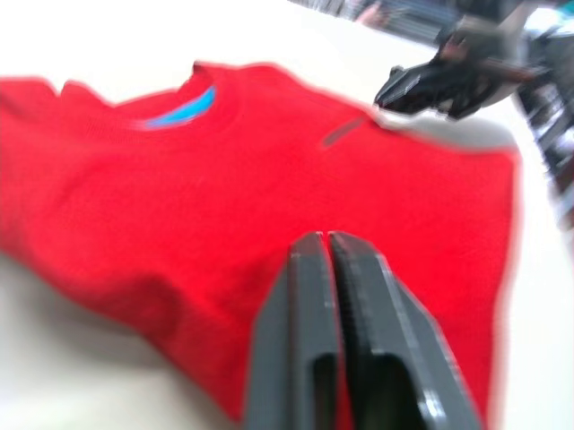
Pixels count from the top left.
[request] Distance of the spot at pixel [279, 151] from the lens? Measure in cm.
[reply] About 17.0 centimetres
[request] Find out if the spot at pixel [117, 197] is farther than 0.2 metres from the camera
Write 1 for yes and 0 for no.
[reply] 0
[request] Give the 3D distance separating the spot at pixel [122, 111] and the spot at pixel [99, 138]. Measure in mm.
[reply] About 36 millimetres
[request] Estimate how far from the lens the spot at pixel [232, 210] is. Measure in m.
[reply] About 0.130 metres
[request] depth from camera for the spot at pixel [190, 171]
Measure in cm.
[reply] About 14.4 centimetres
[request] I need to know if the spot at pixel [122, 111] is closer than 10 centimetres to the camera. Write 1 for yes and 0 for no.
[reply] 0
